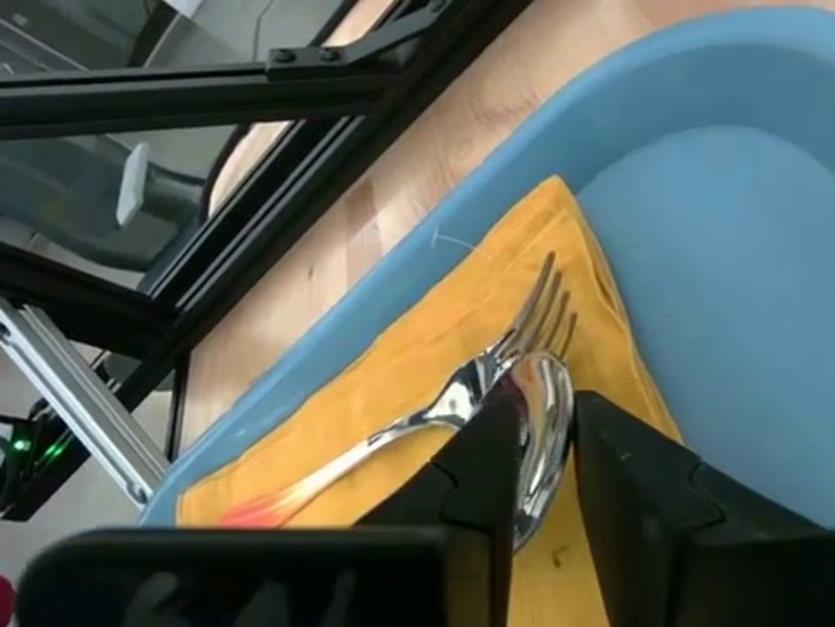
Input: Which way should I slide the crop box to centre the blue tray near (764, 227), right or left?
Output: Right
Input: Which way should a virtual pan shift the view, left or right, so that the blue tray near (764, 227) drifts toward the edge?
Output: Left
